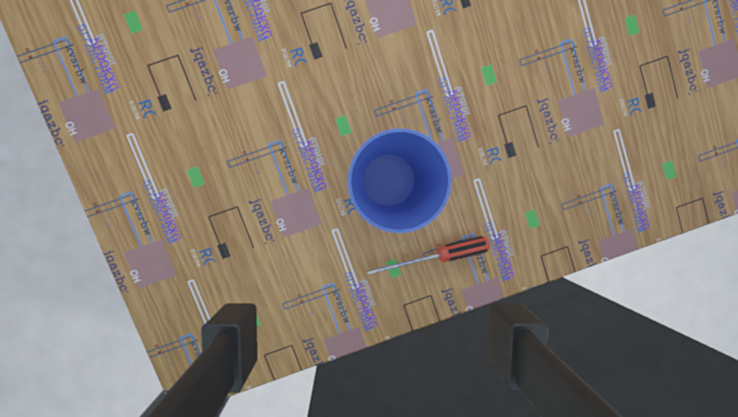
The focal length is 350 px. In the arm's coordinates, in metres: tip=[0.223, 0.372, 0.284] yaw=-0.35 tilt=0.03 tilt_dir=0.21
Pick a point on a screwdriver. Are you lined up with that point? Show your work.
Screwdriver: pixel (448, 253)
Where the gripper would land: (357, 220)
Gap right in the image: about 0.102 m
Gap up in the image: about -0.035 m
Image right, in the arm's axes = (cos(yaw), sin(yaw)) = (cos(-0.35), sin(-0.35)) = (0.939, -0.343)
Image up, in the arm's axes = (-sin(yaw), cos(yaw)) = (0.343, 0.939)
Move = gap right * image right + gap up * image up = 0.102 * (0.939, -0.343) + (-0.035) * (0.343, 0.939) = (0.084, -0.068) m
Goal = tip + move = (0.223, 0.372) + (0.084, -0.068) = (0.307, 0.304) m
Length of the move = sqrt(0.084^2 + (-0.068)^2) = 0.108 m
Lined up (within 0.02 m)? 0.108 >= 0.02, so no
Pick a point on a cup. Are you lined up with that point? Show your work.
Cup: pixel (399, 181)
Where the gripper would land: (357, 220)
Gap right in the image: about 0.048 m
Gap up in the image: about 0.046 m
Image right, in the arm's axes = (cos(yaw), sin(yaw)) = (cos(-0.35), sin(-0.35)) = (0.939, -0.343)
Image up, in the arm's axes = (-sin(yaw), cos(yaw)) = (0.343, 0.939)
Move = gap right * image right + gap up * image up = 0.048 * (0.939, -0.343) + 0.046 * (0.343, 0.939) = (0.061, 0.027) m
Goal = tip + move = (0.223, 0.372) + (0.061, 0.027) = (0.284, 0.399) m
Length of the move = sqrt(0.061^2 + 0.027^2) = 0.067 m
Lined up (within 0.02 m)? 0.067 >= 0.02, so no
